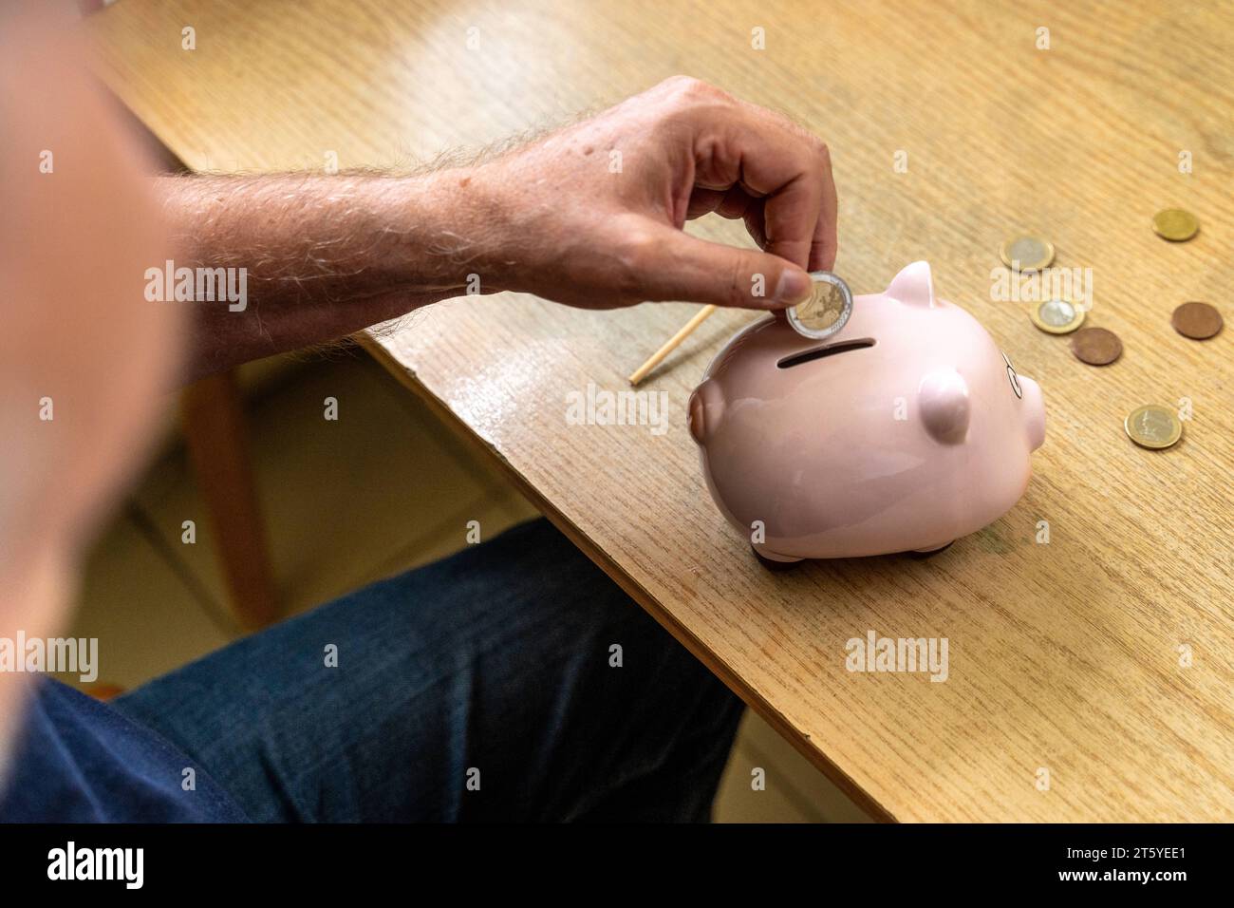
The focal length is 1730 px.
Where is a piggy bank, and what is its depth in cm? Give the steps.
Position in the image: (867, 430)
Edge pixels: (701, 455), (1041, 403)
Size in pixels = sqrt((1041 - 701)^2 + (455 - 403)^2) = 344 px
Real size ≈ 13.3 cm
Depth = focal length * real size / size in pixels = 1730 * 13.3 / 344 = 66.9 cm
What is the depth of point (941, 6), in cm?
88.7
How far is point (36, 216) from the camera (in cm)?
43.6
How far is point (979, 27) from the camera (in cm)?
87.4
